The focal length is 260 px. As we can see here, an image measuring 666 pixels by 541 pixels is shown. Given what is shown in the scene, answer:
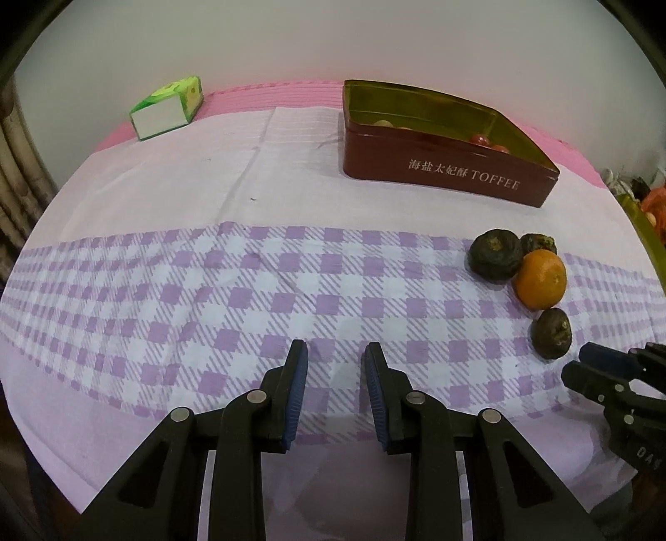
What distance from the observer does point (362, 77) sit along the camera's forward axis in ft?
1.234

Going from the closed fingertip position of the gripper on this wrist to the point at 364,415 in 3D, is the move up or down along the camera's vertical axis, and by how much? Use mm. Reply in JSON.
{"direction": "down", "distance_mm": 30}

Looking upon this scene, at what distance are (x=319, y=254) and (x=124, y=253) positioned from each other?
0.539 ft

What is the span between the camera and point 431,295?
0.489ft

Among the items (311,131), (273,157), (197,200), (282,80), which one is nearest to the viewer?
(197,200)

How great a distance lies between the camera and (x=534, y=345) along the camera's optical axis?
0.422ft

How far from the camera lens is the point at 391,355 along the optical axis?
0.423 ft

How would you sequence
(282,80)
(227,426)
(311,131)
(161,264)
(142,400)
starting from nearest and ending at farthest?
1. (227,426)
2. (142,400)
3. (161,264)
4. (311,131)
5. (282,80)

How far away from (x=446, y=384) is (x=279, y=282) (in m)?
0.111

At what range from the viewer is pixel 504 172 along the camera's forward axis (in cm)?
18.5

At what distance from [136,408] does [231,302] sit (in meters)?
0.090

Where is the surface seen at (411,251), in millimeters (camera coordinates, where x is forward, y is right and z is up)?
(166, 52, 20)

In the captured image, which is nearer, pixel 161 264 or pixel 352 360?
pixel 352 360

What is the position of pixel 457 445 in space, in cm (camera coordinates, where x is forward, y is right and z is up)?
(6.3, 3.9, -5.2)

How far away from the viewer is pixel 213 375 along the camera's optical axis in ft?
0.382

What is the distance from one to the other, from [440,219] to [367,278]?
0.085 m

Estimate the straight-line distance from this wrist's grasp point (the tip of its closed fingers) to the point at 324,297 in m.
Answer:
0.030

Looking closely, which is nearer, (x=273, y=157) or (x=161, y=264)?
(x=161, y=264)

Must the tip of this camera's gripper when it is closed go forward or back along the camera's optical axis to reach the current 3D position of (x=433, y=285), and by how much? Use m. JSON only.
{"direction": "forward", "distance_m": 0.022}

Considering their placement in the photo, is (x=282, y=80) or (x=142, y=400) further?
(x=282, y=80)

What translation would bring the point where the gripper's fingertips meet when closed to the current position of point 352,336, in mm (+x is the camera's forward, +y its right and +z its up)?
(4, 10, 5)

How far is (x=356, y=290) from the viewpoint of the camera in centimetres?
14.9

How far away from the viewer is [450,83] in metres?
0.361

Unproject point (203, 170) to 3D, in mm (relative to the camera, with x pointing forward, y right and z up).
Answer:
(215, -130, 110)

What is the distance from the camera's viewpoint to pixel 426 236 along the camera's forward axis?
175 mm

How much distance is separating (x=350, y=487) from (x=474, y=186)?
251 millimetres

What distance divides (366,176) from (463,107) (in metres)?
0.239
